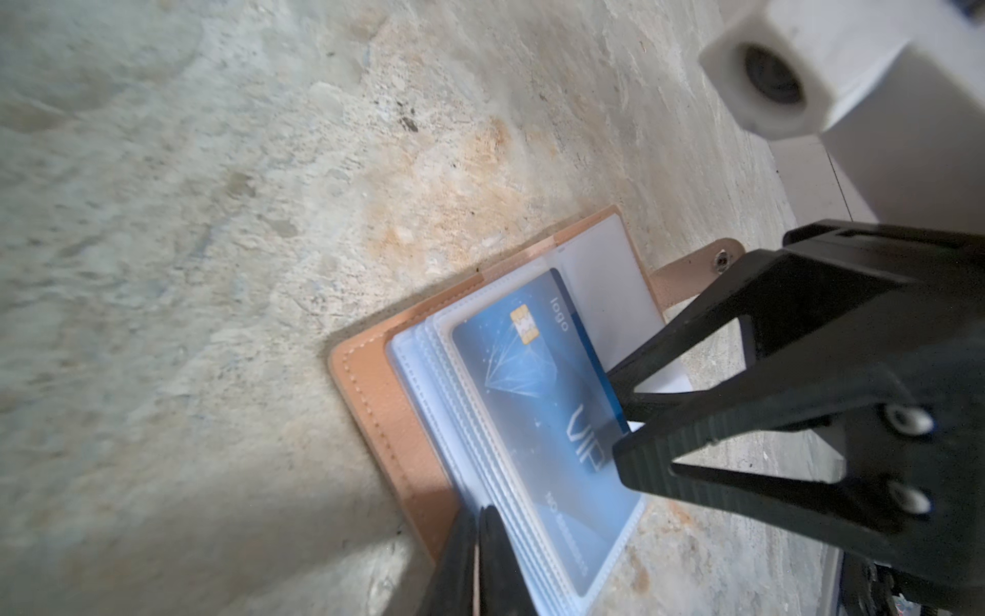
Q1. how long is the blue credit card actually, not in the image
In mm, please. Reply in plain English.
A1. Looks like 86 mm.

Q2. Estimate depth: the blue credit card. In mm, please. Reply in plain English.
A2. 112 mm.

